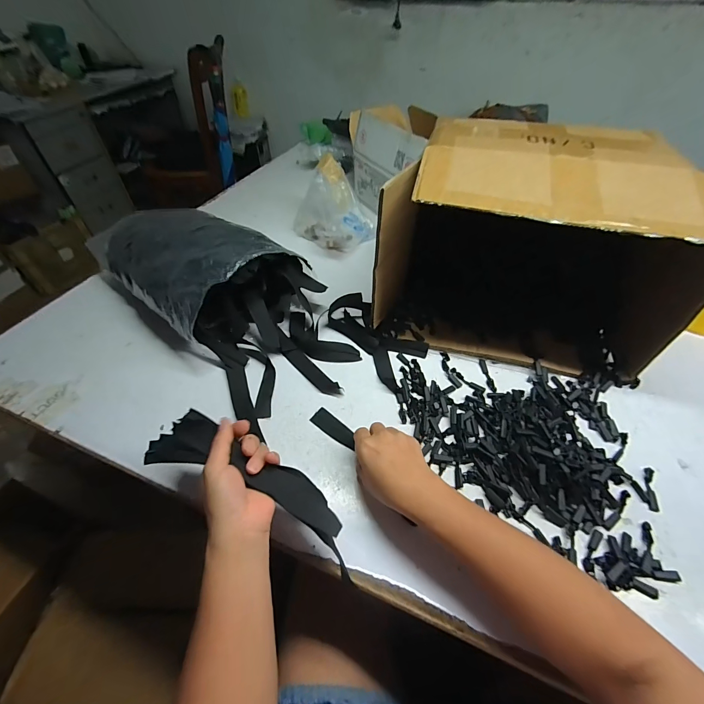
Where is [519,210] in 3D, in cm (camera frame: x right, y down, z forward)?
(18.6, -15.8, 37.8)

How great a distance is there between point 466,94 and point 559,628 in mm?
2530

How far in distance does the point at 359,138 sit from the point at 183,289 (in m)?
0.598

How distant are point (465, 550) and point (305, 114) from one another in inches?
109.88

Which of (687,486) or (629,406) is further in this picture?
(629,406)

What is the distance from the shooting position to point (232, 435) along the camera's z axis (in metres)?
0.343

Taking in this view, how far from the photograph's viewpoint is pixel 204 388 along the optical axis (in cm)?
50.6

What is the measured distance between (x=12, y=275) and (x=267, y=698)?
7.640 ft

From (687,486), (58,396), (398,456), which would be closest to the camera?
(398,456)

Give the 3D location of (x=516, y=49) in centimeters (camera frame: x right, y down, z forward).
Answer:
(87.1, -160.2, 179.6)

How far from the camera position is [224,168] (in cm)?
195.9

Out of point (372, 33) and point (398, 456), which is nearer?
point (398, 456)

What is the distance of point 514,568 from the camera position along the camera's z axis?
0.273 metres

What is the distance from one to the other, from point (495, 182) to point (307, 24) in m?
2.417

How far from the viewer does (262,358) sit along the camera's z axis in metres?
0.541

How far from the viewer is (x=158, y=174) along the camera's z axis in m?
1.919

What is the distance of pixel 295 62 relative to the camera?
218.1 cm

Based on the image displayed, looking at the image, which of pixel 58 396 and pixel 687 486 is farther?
pixel 58 396

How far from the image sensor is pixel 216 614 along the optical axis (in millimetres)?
268

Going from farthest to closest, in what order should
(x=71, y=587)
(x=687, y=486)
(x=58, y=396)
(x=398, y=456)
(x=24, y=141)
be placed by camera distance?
1. (x=24, y=141)
2. (x=71, y=587)
3. (x=58, y=396)
4. (x=687, y=486)
5. (x=398, y=456)

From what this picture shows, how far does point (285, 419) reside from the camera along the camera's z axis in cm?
46.5

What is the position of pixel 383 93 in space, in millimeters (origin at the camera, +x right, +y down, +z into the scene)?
(191, -1574, 2061)

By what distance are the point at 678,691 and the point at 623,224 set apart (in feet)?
1.266
